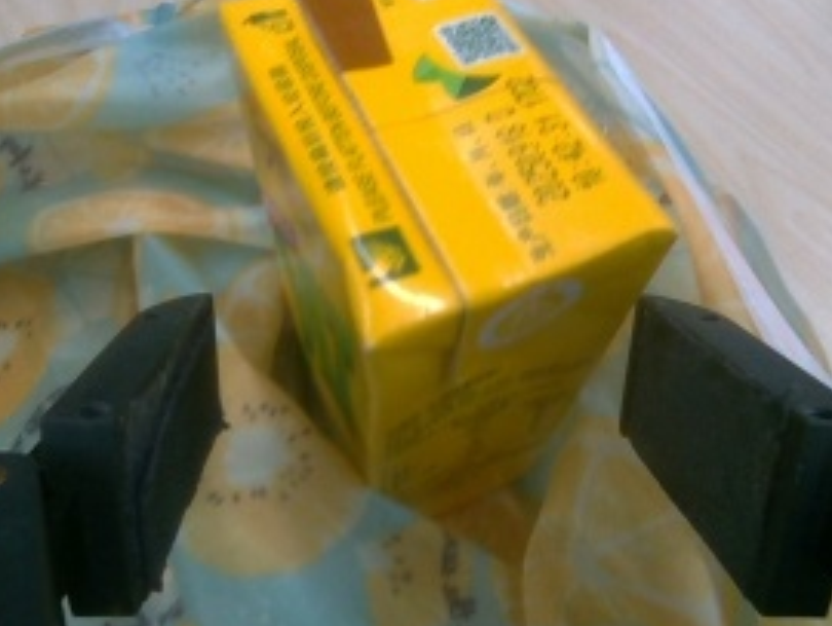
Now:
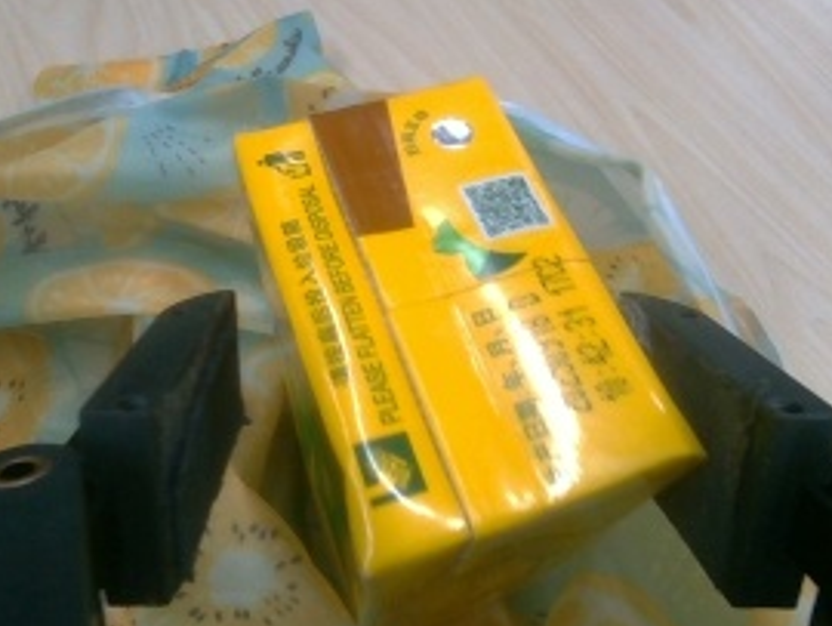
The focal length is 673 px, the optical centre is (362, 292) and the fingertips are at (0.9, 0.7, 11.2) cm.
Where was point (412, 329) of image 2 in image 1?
[397, 144]
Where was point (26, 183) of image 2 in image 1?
[23, 110]
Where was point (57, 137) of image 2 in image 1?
[49, 67]
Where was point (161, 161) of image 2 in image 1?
[153, 84]
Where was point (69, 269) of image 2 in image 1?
[67, 201]
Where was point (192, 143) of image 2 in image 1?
[182, 67]
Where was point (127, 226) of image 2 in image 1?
[121, 162]
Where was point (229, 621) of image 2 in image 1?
[246, 501]
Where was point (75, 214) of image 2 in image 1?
[69, 153]
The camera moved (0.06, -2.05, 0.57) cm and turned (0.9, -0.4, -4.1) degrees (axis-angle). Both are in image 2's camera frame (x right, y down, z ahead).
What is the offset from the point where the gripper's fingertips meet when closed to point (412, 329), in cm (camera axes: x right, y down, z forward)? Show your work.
Same point in image 1: (397, 144)
Lens distortion: small
Corrected for the turn = (397, 144) rotated by (-0.9, 0.4, 4.1) degrees = (412, 158)
Parallax in y = 158 - 329 = -171 px
Pixels from centre = 158 - 292 = -134 px
Depth = (focal length * move down - pixels from centre * move ahead) / parallax = (673 * (-2.05) - (-134) * 0.57) / (-171) = (-1379.65 - (-76.38)) / (-171) = -1303.27 / (-171) = 7.6 cm
Right of the camera = (x - centre x) * depth / focal length = (412 - 362) * 7.6 / 673 = 0.6 cm
Down from the camera = (y - centre y) * depth / focal length = (329 - 292) * 7.6 / 673 = 0.4 cm
From the fingertips = (right, down, depth) - fingertips = (0.6, 0.4, 7.6) - (0.9, 0.7, 11.2) = (-0.3, -0.3, -3.6) cm
Would the fingertips close on that exact spot? maybe
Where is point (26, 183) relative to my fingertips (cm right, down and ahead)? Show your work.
Same point in image 1: (23, 110)
Lens distortion: small
Corrected for the turn = (23, 110) rotated by (-0.9, 0.4, 4.1) degrees = (44, 99)
Parallax in y = 99 - 183 = -84 px
Pixels from centre = 99 - 292 = -193 px
Depth = (focal length * move down - pixels from centre * move ahead) / parallax = (673 * (-2.05) - (-193) * 0.57) / (-84) = (-1379.65 - (-110.01)) / (-84) = -1269.64 / (-84) = 15.1 cm
Right of the camera = (x - centre x) * depth / focal length = (26 - 362) * 15.1 / 673 = -7.5 cm
Down from the camera = (y - centre y) * depth / focal length = (183 - 292) * 15.1 / 673 = -2.4 cm
From the fingertips = (right, down, depth) - fingertips = (-7.5, -2.4, 15.1) - (0.9, 0.7, 11.2) = (-8.4, -3.1, 3.9) cm
Would the fingertips close on that exact spot? no
